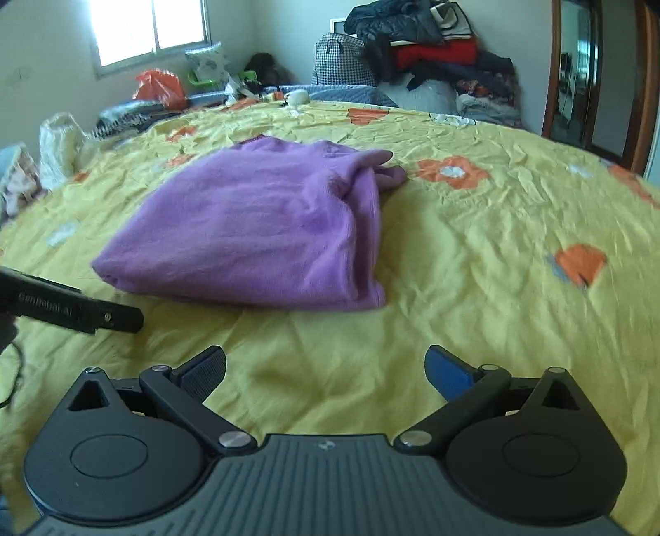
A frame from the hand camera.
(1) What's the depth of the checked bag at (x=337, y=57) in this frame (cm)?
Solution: 154.3 cm
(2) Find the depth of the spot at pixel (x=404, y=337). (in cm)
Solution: 17.5 cm
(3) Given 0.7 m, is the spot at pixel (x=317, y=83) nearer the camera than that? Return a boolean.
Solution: false
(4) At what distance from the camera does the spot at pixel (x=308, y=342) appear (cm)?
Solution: 17.7 cm
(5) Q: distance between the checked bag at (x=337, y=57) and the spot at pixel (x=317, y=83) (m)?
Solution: 0.294 m
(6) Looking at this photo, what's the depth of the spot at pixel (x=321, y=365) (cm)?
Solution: 16.4 cm
